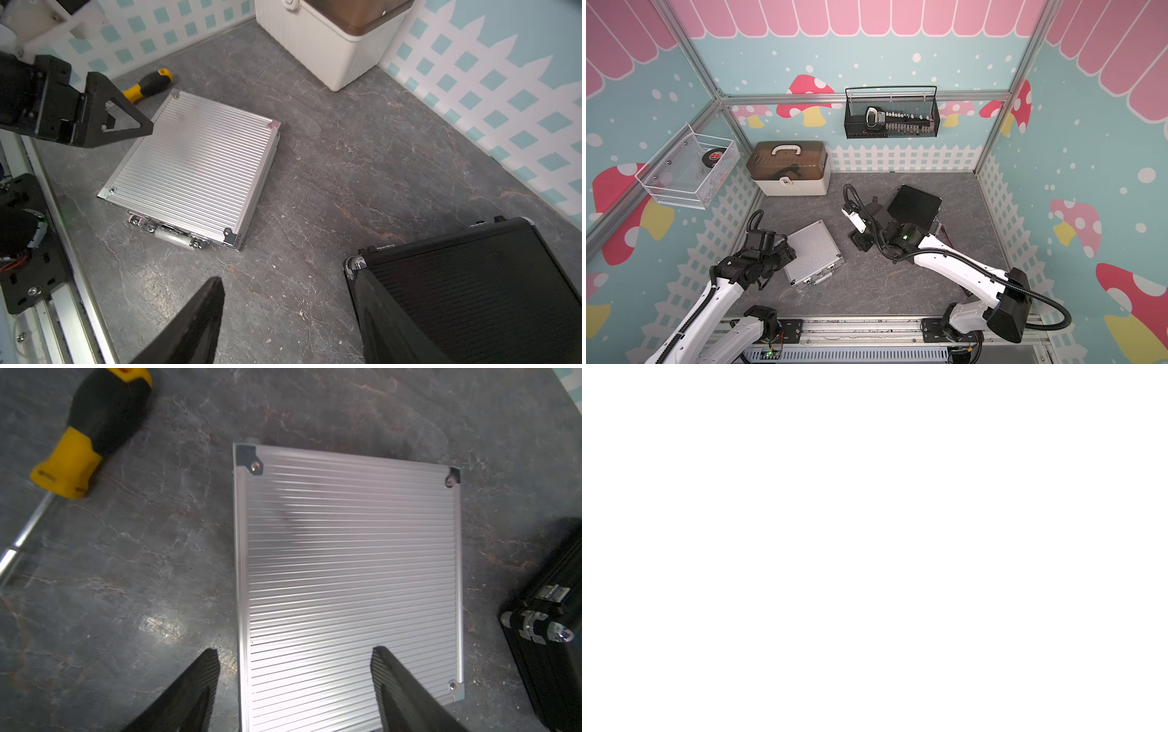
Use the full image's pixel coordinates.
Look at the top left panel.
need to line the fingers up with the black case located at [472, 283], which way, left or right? Right
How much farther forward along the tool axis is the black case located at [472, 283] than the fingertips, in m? Approximately 0.122 m
